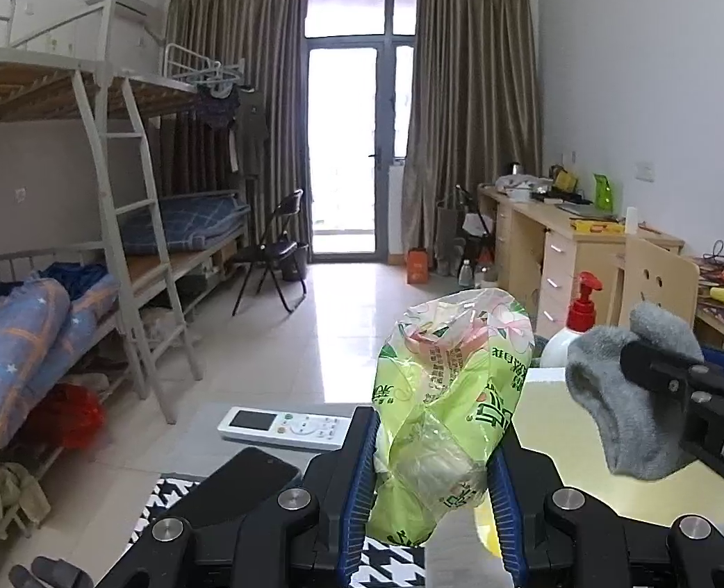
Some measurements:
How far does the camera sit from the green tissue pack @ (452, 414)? 0.10 metres
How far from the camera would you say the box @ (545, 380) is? 0.25 metres
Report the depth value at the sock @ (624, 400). 0.15 metres
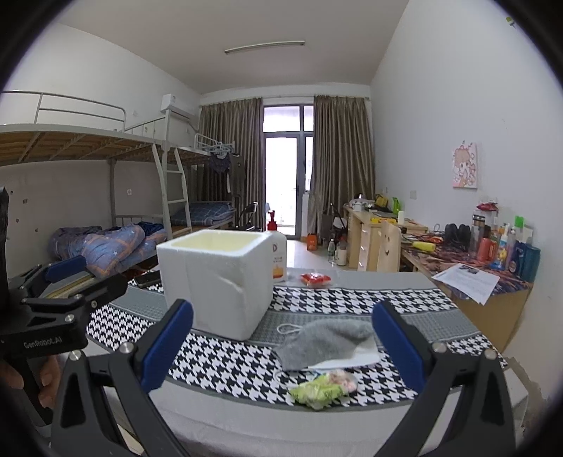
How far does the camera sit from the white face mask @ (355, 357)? 0.28 metres
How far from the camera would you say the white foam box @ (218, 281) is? 0.32 metres
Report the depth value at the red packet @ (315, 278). 0.56 metres
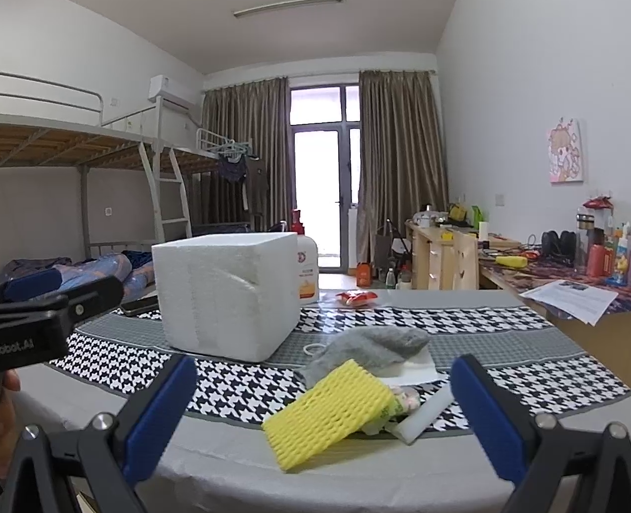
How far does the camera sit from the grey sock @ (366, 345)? 0.33 metres
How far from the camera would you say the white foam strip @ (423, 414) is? 0.26 metres
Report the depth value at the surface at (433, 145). 3.47 metres
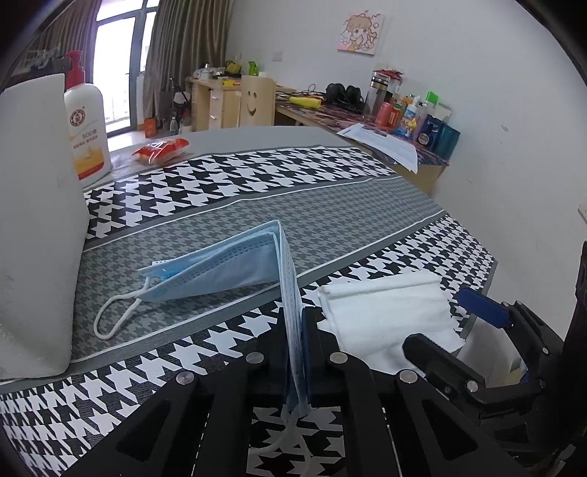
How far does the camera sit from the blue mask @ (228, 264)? 0.12 metres
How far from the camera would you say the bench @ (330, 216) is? 0.23 metres
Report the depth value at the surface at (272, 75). 1.51 metres
